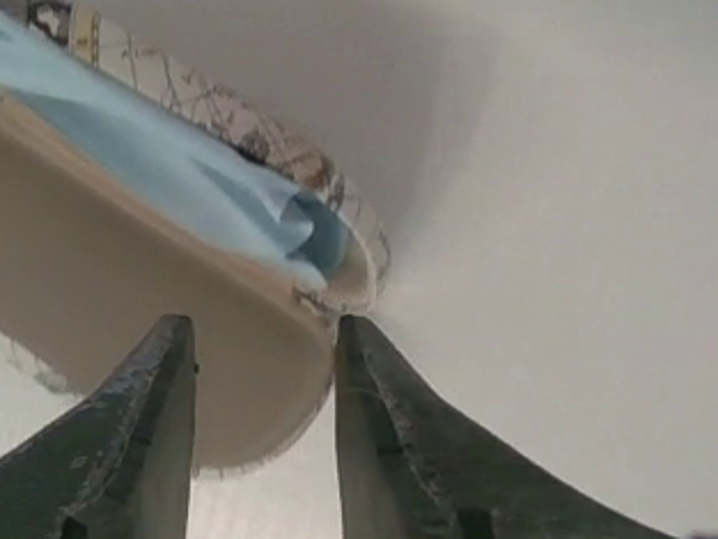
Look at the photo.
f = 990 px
[INFO] pixel [173, 35] depth from viewpoint: 0.279 metres
[INFO] depth to pixel [489, 512]: 0.081 metres
[INFO] pixel [354, 283] z-depth: 0.239 metres
[INFO] measured depth of pixel [567, 186]: 0.246 metres
[INFO] pixel [393, 514] distance from viewpoint: 0.081 metres
[INFO] pixel [464, 498] distance from viewpoint: 0.084 metres
[INFO] pixel [260, 478] distance from lens: 0.281 metres
